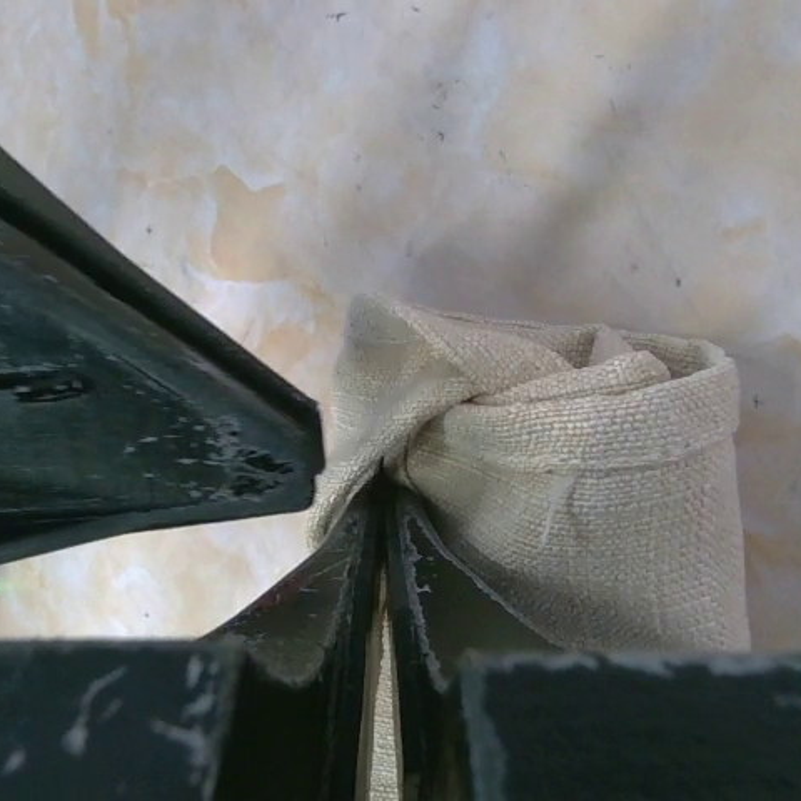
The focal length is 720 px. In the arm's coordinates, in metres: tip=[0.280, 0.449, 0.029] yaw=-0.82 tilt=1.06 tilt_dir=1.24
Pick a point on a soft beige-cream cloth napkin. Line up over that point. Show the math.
Soft beige-cream cloth napkin: at (553, 429)
Going straight down, the gripper lands at: (385, 504)
Error right in the picture ~ 0.045 m
Error up in the picture ~ 0.016 m
Picture right, in the arm's axes = (cos(yaw), sin(yaw)) = (cos(-0.82), sin(-0.82)) = (0.682, -0.731)
Picture up, in the arm's axes = (-sin(yaw), cos(yaw)) = (0.731, 0.682)
Move = error right * picture right + error up * picture up = 0.045 * (0.682, -0.731) + 0.016 * (0.731, 0.682) = (0.042, -0.022) m
Goal = tip + move = (0.280, 0.449) + (0.042, -0.022) = (0.322, 0.427) m
Length of the move = sqrt(0.042**2 + (-0.022)**2) = 0.047 m
Already lined up (within 0.02 m)? 0.047 >= 0.02, so no
